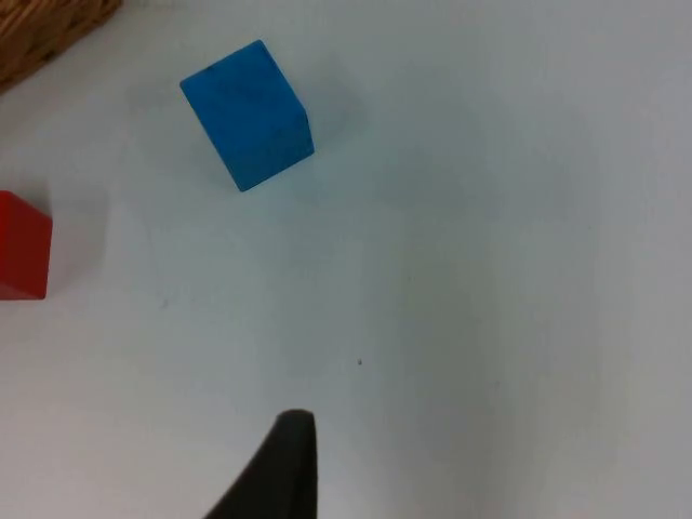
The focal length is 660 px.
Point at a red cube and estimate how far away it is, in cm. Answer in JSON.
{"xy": [21, 261], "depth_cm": 34.6}
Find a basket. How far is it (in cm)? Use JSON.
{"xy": [44, 34], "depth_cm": 37.6}
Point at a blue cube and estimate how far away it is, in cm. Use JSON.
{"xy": [250, 114], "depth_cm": 34.2}
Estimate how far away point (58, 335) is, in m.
0.37
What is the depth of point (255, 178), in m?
0.38
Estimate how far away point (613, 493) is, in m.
0.34
